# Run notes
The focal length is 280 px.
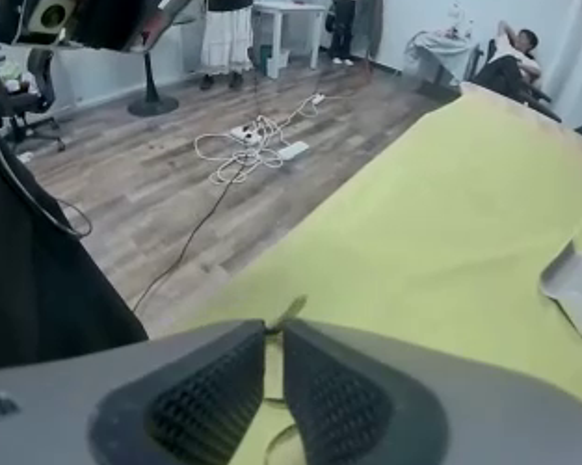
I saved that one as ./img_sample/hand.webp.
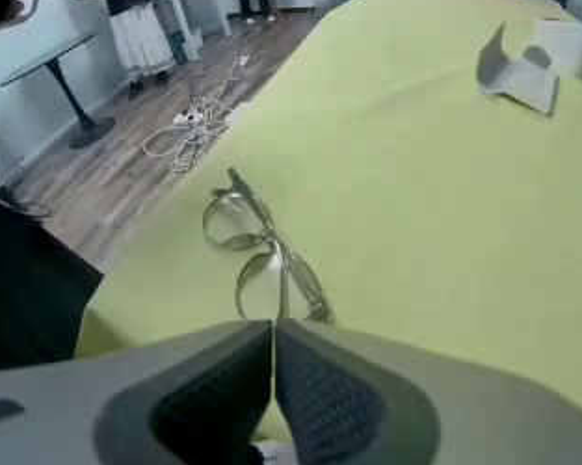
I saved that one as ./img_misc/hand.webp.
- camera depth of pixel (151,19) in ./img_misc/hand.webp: 174 centimeters.
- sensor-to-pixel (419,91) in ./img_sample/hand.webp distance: 286 centimeters.
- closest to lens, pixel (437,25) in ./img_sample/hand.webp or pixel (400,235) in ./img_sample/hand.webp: Pixel (400,235) in ./img_sample/hand.webp.
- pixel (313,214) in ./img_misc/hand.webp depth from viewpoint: 21 centimeters.
